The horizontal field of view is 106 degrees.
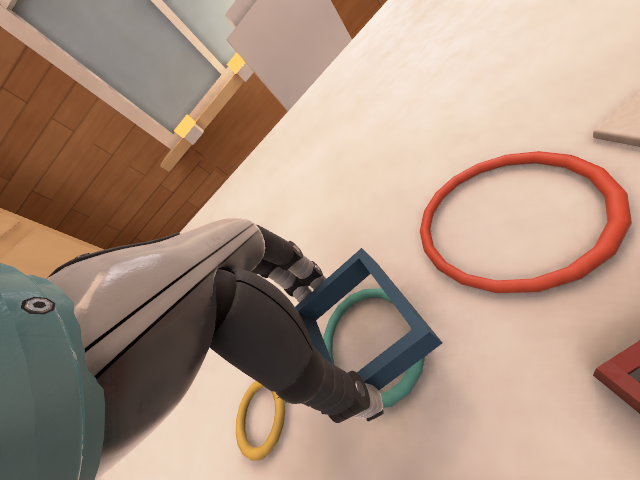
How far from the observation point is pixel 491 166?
205 mm

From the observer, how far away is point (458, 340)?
0.16 m

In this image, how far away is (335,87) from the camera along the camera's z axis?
1.816 feet

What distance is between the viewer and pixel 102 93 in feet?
4.69

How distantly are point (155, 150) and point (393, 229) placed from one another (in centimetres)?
210.9

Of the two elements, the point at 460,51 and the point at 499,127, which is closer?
the point at 499,127

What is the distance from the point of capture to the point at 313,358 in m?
0.10

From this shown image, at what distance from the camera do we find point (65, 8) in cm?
125.0

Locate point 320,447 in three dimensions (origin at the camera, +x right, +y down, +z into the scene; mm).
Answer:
(0, 158, 185)

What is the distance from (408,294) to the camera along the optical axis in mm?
201

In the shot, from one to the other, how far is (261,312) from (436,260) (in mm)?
157

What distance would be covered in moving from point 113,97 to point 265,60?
1.09 metres

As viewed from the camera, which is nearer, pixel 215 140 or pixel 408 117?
pixel 408 117

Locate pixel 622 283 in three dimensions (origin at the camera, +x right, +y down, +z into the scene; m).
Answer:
(0.161, 0.023, 0.130)

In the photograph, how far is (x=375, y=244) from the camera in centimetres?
25.0

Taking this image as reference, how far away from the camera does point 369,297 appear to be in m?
0.22

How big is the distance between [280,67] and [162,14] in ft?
3.04

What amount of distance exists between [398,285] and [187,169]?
213.4cm

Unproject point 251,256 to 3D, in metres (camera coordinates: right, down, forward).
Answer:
(-0.031, 0.007, 0.110)

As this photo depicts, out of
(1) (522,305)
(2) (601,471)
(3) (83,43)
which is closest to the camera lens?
(2) (601,471)

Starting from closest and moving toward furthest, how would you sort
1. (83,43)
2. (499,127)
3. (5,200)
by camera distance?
1. (499,127)
2. (83,43)
3. (5,200)

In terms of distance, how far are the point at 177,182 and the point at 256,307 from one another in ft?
7.34

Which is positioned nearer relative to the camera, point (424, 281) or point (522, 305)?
point (522, 305)
